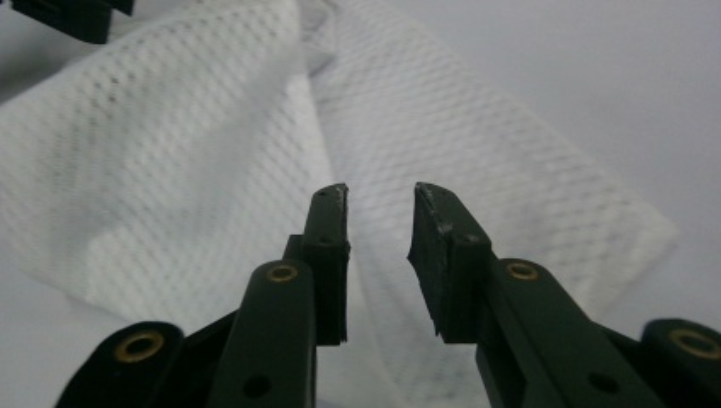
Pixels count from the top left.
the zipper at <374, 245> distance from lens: not in this picture
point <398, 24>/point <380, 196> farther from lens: point <398, 24>
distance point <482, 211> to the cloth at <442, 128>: 48 mm
